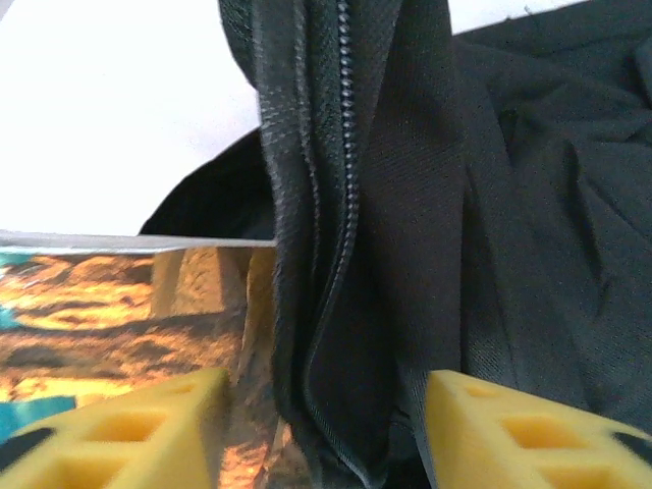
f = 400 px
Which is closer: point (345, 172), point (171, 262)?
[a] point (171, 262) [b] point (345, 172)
b
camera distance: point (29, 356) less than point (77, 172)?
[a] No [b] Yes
b
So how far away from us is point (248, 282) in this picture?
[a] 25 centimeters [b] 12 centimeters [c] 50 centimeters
b
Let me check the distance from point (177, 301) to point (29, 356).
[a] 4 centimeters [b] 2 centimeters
a
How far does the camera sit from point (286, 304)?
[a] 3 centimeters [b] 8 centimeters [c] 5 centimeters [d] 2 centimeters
b
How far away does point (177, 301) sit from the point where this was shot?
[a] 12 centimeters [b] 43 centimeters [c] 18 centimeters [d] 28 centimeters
a
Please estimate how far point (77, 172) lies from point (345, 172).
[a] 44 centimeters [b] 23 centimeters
a
